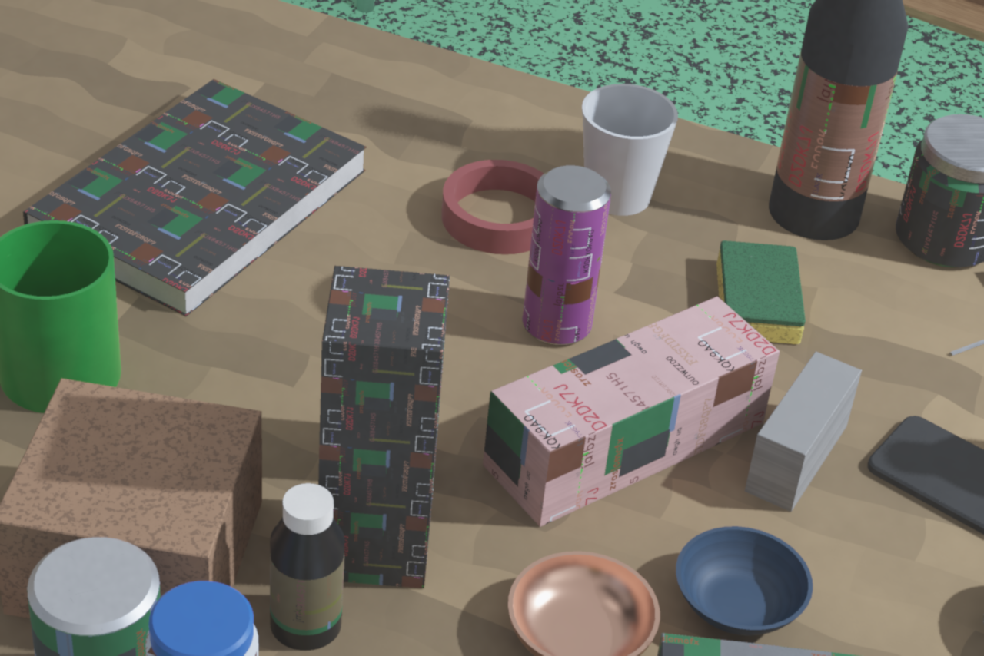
- I want to know how far the box located at (134, 485) is from the camera. Answer in feet. Number only.
= 4.0
- From where the camera stands, is the book located at (204, 192) or the bottle located at (307, 571) closer?
= bottle
- Does the spot at pixel (521, 488) lie beyond 7 ft of the camera?
= no
- What's the distance to the spot at pixel (709, 323) from the camera position (feet)? Number only.
= 4.5
